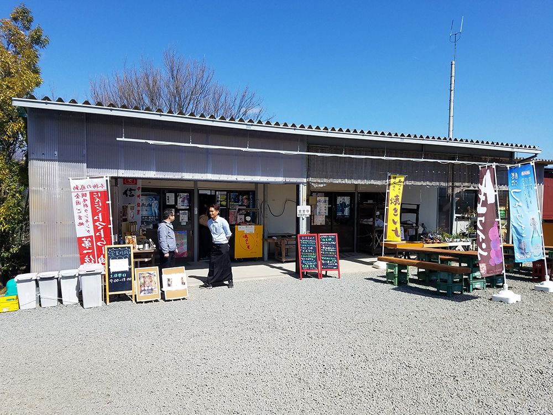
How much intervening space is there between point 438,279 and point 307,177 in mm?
3523

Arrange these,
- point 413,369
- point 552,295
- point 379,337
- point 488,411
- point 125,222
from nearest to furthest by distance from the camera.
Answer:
point 488,411 < point 413,369 < point 379,337 < point 552,295 < point 125,222

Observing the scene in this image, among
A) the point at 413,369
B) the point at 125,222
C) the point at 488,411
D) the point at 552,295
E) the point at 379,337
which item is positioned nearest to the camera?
the point at 488,411

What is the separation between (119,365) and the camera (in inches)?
158

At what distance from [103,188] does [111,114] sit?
4.27 ft

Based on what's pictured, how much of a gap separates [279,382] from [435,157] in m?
8.60

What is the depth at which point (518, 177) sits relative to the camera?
24.1ft

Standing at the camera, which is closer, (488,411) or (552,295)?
(488,411)

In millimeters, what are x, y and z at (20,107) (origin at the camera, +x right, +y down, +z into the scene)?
(-4723, -1849, 6945)

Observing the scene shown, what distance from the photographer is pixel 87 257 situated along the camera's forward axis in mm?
6543

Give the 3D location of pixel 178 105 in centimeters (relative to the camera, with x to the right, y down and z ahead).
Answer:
(-500, -520, 1930)

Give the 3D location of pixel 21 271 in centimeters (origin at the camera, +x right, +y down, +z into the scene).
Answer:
(-534, 134, 789)

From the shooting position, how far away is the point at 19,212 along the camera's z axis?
6.95 metres

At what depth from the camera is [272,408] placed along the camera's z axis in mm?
3205

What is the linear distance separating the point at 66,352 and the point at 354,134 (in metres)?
6.95

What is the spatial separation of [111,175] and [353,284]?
17.2 feet

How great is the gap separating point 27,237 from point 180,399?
655 cm

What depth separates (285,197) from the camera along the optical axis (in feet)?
37.8

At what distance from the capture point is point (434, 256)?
8438 millimetres

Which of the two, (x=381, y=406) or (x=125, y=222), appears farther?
(x=125, y=222)

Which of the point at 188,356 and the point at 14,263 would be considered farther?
the point at 14,263

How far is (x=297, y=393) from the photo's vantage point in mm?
3459

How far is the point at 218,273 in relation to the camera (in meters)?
7.50
